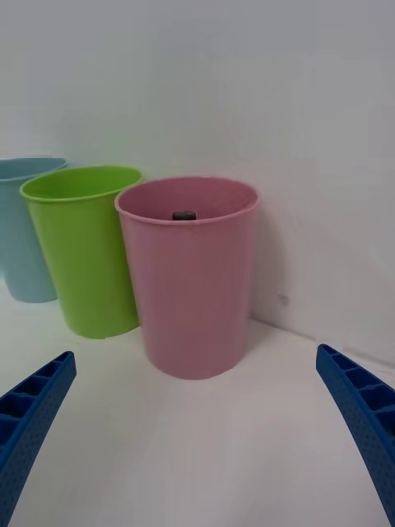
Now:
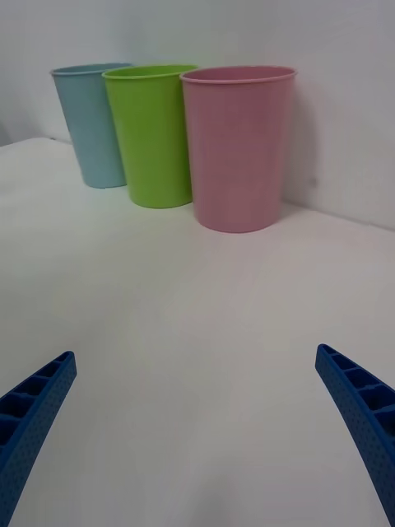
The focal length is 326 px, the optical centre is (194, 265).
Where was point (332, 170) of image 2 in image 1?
[303, 291]
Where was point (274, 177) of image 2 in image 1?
[239, 312]
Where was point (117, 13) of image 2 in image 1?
[47, 107]
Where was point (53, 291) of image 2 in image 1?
out of view
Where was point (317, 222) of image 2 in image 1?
[292, 352]
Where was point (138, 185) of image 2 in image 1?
[73, 312]
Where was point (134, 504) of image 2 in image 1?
out of view
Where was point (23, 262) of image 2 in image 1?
out of view
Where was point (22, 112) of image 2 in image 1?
out of view
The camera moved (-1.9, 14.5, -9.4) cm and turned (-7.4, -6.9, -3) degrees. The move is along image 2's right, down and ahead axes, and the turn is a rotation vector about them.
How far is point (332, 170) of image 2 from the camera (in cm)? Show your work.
Match in image 1: (303, 291)
Lens distortion: small
Without the rotation = (303, 291) rotated by (7.4, 6.9, 3) degrees = (348, 256)
Shift in y = 256 - 170 = 86 px
Pixels from centre = 256 - 265 = -9 px
Depth = (focal length * move down - pixels from centre * move ahead) / shift = (326 * 14.5 - (-9) * (-9.4)) / 86 = (4727 - 84.6) / 86 = 4642.4 / 86 = 54.0 cm
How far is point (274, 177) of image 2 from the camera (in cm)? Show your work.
Match in image 1: (239, 312)
Lens distortion: small
Without the rotation = (239, 312) rotated by (7.4, 6.9, 3) degrees = (278, 274)
Shift in y = 274 - 177 = 97 px
Pixels from centre = 274 - 265 = 9 px
Depth = (focal length * move down - pixels from centre * move ahead) / shift = (326 * 14.5 - 9 * (-9.4)) / 97 = (4727 - (-84.6)) / 97 = 4811.6 / 97 = 49.6 cm
